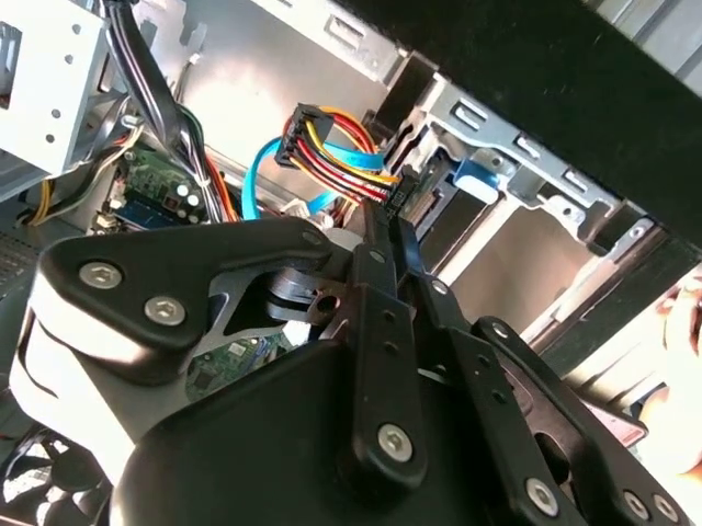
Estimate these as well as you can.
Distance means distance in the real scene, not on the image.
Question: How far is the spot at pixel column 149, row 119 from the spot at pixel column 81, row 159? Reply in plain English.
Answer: The straight-line distance between the spot at pixel column 149, row 119 and the spot at pixel column 81, row 159 is 7.4 centimetres.

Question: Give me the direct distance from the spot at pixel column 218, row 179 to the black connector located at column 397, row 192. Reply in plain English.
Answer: The direct distance between the spot at pixel column 218, row 179 and the black connector located at column 397, row 192 works out to 13.1 centimetres.

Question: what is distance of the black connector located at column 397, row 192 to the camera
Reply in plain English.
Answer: The black connector located at column 397, row 192 sits 17.5 centimetres from the camera.

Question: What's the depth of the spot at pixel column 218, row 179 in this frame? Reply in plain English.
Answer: Along the camera's viewing axis, the spot at pixel column 218, row 179 is 25.9 centimetres out.

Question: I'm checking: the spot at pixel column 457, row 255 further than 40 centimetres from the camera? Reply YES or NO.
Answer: NO

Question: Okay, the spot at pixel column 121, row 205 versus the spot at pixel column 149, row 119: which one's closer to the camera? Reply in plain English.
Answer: Of the spot at pixel column 121, row 205 and the spot at pixel column 149, row 119, the lower depth value goes to the spot at pixel column 149, row 119.

